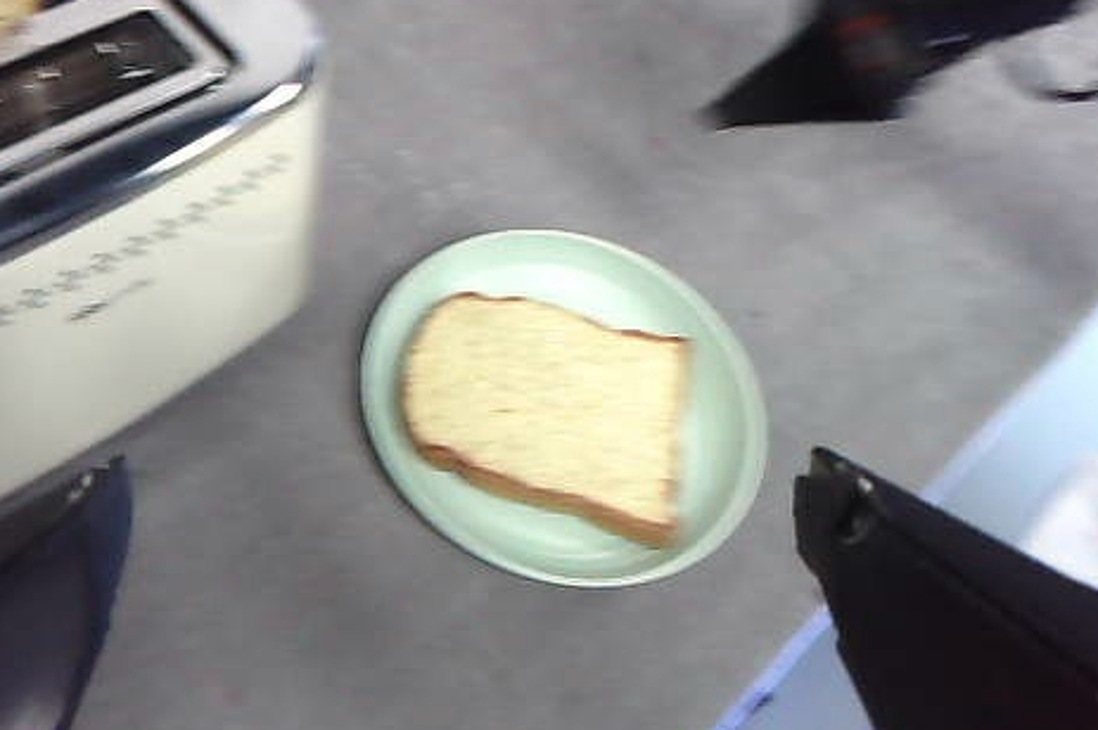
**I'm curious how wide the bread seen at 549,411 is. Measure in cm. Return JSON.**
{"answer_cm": 14.3}

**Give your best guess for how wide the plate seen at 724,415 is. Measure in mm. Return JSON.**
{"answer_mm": 213}

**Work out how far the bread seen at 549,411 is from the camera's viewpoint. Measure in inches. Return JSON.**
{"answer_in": 21.3}

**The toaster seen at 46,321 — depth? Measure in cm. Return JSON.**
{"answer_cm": 39.7}

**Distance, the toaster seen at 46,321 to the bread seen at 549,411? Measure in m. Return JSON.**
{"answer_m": 0.249}

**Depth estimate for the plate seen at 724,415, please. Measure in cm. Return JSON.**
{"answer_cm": 57.4}

